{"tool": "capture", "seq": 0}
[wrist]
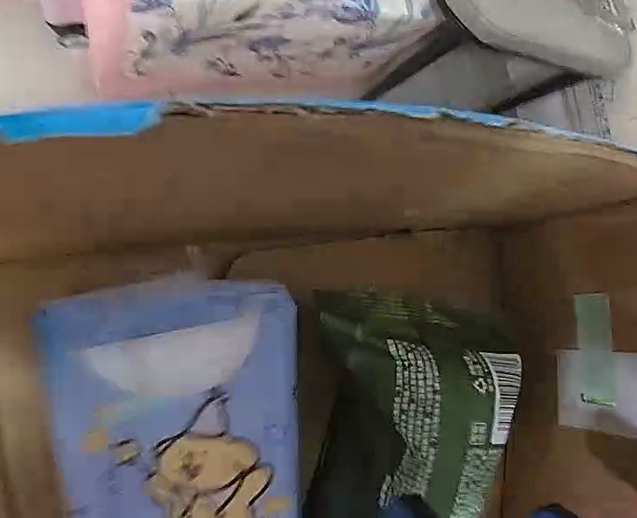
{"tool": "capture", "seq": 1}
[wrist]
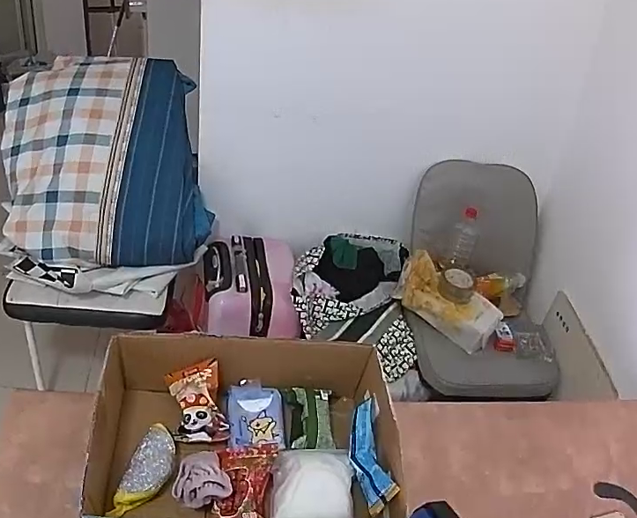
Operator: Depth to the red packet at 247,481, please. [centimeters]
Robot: roughly 55.5 cm
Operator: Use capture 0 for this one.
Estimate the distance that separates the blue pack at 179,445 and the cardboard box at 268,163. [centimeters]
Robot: roughly 8.6 cm
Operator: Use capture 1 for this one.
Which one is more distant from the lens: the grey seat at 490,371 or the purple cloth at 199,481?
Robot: the grey seat
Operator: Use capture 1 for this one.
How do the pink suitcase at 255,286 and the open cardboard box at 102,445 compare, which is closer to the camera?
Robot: the open cardboard box
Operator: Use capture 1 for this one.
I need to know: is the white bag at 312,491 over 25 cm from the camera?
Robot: yes
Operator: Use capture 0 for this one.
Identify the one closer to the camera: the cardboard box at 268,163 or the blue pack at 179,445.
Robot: the cardboard box
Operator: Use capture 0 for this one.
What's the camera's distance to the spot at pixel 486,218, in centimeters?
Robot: roughly 18.7 cm
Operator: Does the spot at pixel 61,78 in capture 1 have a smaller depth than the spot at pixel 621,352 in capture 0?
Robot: no
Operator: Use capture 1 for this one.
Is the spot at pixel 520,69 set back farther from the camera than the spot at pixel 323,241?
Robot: no
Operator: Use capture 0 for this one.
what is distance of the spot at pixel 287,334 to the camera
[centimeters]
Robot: roughly 15.0 cm
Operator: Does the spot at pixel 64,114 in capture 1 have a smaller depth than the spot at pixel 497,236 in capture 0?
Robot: no
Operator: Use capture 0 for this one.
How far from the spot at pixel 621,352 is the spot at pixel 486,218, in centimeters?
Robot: roughly 6.7 cm
